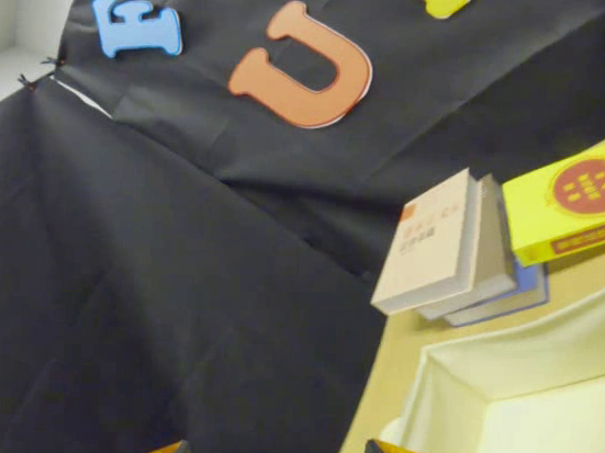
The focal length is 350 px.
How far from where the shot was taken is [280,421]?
30.54 inches

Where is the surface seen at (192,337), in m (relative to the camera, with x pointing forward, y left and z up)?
(0.831, 0.282, -0.318)

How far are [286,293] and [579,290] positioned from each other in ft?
2.442

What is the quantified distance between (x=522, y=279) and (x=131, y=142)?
1138 mm

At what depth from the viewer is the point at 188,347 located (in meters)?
0.815

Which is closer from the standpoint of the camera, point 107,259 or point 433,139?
point 433,139

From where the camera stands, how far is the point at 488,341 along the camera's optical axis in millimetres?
237

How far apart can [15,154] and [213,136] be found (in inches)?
29.17

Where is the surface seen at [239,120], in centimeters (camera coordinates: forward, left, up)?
(93.6, 16.6, 34.6)

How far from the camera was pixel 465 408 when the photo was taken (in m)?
0.276

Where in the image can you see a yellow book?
[593, 196]

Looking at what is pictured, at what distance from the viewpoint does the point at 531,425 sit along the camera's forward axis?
0.238 metres

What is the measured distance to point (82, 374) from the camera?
2.228 ft

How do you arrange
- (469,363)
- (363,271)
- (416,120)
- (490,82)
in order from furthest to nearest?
(363,271), (416,120), (490,82), (469,363)

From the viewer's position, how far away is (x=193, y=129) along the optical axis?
0.994 meters

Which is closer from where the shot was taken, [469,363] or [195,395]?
[469,363]

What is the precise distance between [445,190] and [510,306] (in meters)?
0.283

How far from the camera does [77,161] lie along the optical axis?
97.5 cm
